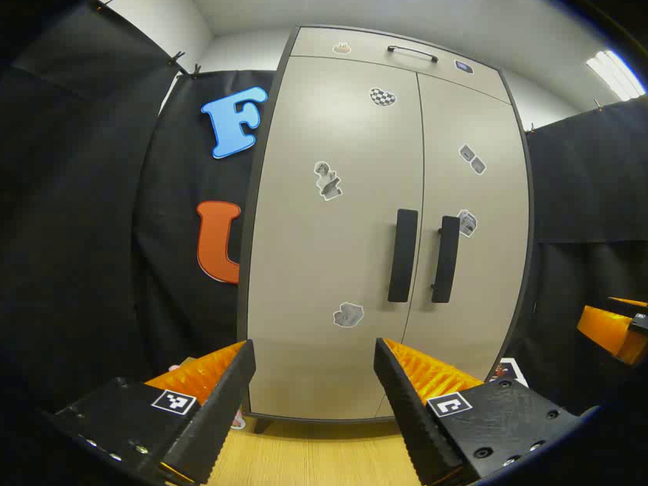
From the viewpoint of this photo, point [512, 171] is thirty-four centimetres away.
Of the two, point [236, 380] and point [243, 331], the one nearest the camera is point [236, 380].
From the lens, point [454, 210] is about thirty-four centimetres away.
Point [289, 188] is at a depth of thirty-three centimetres.
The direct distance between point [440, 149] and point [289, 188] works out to twenty-five centimetres.
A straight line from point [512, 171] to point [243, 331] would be fifty-five centimetres long.
